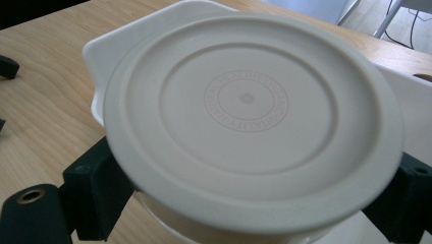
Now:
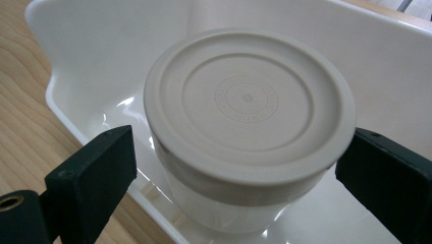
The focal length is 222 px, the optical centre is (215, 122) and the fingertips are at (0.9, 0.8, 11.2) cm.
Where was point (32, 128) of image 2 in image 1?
[68, 137]
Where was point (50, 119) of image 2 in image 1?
[82, 130]
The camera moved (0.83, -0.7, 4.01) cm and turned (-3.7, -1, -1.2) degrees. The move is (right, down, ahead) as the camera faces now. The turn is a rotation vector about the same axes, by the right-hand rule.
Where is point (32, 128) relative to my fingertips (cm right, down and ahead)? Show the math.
In image 1: (68, 137)
Lens distortion: small
Without the rotation = (68, 137) rotated by (3.7, 1, 1.2) degrees = (74, 120)
Disparity in x = 74 − 32 = 42 px
Pixels from centre = 74 − 215 = -141 px
Depth = (focal length × move right − pixels from centre × move ahead) / disparity = (222 × 0.83 − (-141) × 4.01) / 42 = (184.26 − (-565.41)) / 42 = 749.67 / 42 = 17.8 cm
Right of the camera ≈ -14.9 cm
Down from the camera ≈ 0.5 cm
Offset = (right, down, depth) − fingertips = (-14.9, 0.5, 17.8) − (0.9, 0.8, 11.2) = (-15.8, -0.3, 6.6) cm
Between the fingers? no
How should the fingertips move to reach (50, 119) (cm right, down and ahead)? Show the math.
In image 1: (82, 130)
Lens distortion: small
Without the rotation = (82, 130) rotated by (3.7, 1, 1.2) degrees = (87, 113)
Disparity in x = 87 − 50 = 37 px
Pixels from centre = 87 − 215 = -128 px
Depth = (focal length × move right − pixels from centre × move ahead) / disparity = (222 × 0.83 − (-128) × 4.01) / 37 = (184.26 − (-513.28)) / 37 = 697.54 / 37 = 18.9 cm
Right of the camera = (x − centre x) × depth / focal length = (50 − 215) × 18.9 / 222 = -14.0 cm
Down from the camera = (y − centre y) × depth / focal length = (119 − 122) × 18.9 / 222 = -0.3 cm
Offset = (right, down, depth) − fingertips = (-14.0, -0.3, 18.9) − (0.9, 0.8, 11.2) = (-14.9, -1.1, 7.7) cm
Between the fingers? no
